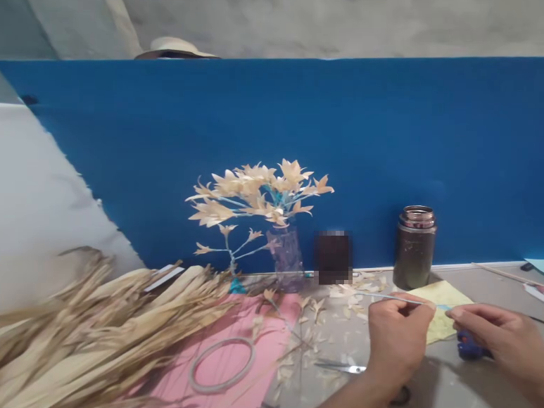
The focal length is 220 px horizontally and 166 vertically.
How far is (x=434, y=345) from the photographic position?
0.960 feet

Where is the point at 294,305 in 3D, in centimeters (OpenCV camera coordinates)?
(4.5, 28.1, 46.9)

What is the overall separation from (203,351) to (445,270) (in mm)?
541

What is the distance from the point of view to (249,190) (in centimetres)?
38.4

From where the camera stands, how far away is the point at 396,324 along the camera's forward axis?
0.698 ft

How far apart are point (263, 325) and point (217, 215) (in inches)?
11.87

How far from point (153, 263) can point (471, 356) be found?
0.716 m

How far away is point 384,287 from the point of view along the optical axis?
17.78 inches

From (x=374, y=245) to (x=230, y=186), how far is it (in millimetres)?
426

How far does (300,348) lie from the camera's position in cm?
36.9

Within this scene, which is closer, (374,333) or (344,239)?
(374,333)

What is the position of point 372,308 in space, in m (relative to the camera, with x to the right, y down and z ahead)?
(0.118, 0.173, 0.246)

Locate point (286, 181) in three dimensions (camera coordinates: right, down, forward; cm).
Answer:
(2.5, -4.6, 37.1)

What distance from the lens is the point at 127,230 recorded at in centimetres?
64.9

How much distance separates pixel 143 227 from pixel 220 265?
0.209m

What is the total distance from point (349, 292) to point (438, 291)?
1.046ft

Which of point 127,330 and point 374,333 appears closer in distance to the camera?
point 374,333

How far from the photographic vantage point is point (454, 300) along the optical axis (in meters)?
0.349

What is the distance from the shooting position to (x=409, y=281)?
414mm

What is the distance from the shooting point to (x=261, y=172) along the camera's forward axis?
1.360ft
